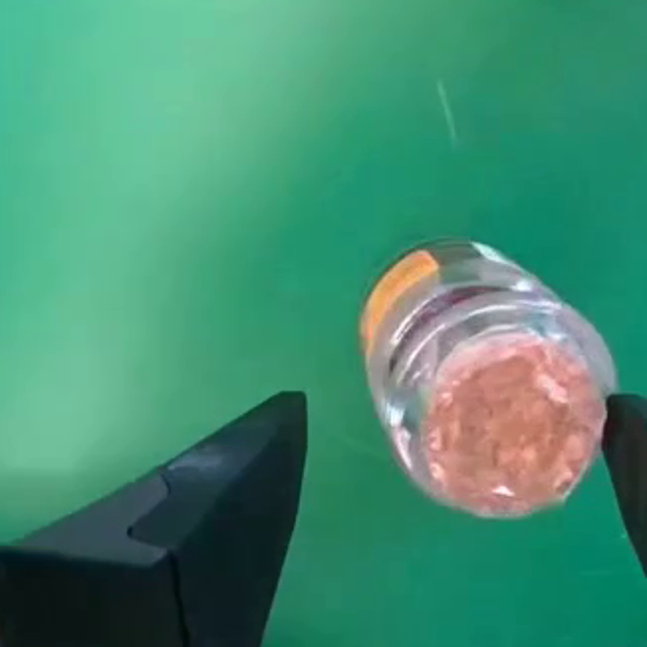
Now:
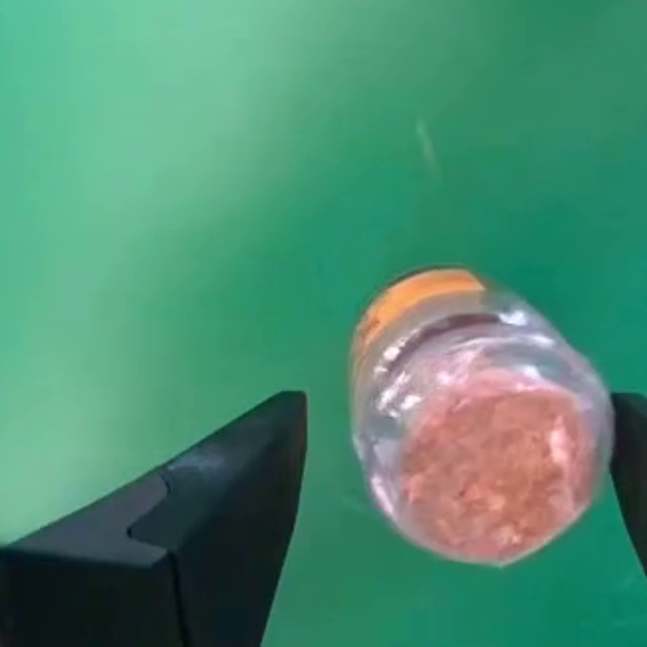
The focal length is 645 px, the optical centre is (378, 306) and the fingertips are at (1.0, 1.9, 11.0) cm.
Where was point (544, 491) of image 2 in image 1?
[553, 448]
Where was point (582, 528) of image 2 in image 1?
[586, 485]
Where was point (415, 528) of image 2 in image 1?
[432, 484]
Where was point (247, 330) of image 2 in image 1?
[266, 307]
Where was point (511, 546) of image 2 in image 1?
[522, 500]
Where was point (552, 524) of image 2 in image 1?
[561, 479]
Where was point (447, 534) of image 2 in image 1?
[462, 490]
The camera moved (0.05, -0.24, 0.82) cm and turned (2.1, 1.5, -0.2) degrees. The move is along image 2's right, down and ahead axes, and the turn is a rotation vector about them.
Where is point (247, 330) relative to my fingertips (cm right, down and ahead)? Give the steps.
Same point in image 1: (266, 307)
Lens distortion: small
Corrected for the turn = (266, 307) rotated by (-2.1, -1.5, 0.2) degrees = (248, 330)
Shift in x = 248 − 247 = 1 px, too small to triangulate
Estimated depth ≈ 14.5 cm
Right of the camera = (x − centre x) × depth / focal length = (247 − 378) × 14.5 / 645 = -2.9 cm
Down from the camera = (y − centre y) × depth / focal length = (330 − 306) × 14.5 / 645 = 0.5 cm
Offset = (right, down, depth) − fingertips = (-2.9, 0.5, 14.5) − (1.0, 1.9, 11.0) = (-3.9, -1.4, 3.5) cm
If I closed now, would that point be between the fingertips? no
